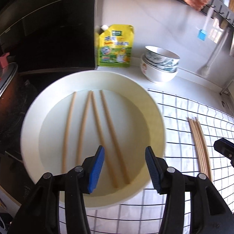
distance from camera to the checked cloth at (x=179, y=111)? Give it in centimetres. 30.7 cm.
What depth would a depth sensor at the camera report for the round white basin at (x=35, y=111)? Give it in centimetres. 20.6 cm.
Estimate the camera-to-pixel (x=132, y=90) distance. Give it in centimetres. 26.3 cm.
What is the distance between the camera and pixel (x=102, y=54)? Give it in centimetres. 37.5 cm.
